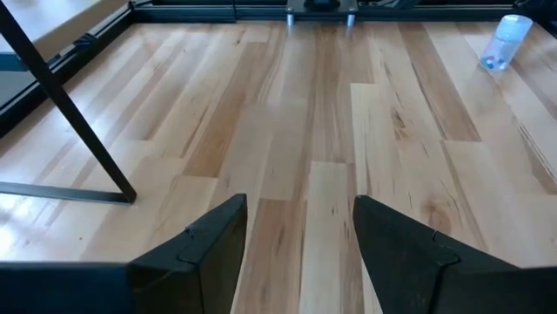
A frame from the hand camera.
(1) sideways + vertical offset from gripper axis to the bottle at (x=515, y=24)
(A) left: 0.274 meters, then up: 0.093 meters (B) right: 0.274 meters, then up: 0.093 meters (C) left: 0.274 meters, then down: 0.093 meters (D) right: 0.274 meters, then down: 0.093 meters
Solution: B
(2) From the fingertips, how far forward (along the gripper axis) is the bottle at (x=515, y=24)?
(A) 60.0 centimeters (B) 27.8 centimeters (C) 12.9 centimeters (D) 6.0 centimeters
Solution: B
